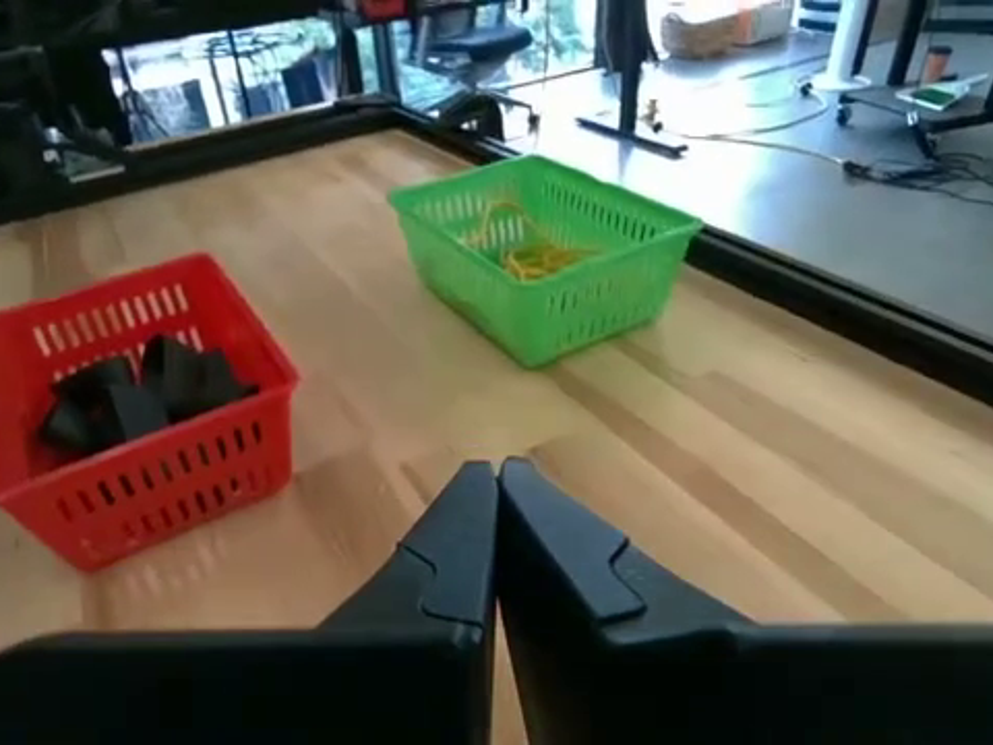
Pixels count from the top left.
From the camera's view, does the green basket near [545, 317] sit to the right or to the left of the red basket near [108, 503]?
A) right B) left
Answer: A
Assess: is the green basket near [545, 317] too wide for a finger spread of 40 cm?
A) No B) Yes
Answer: A
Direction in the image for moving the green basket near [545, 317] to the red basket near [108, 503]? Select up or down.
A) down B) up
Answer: A
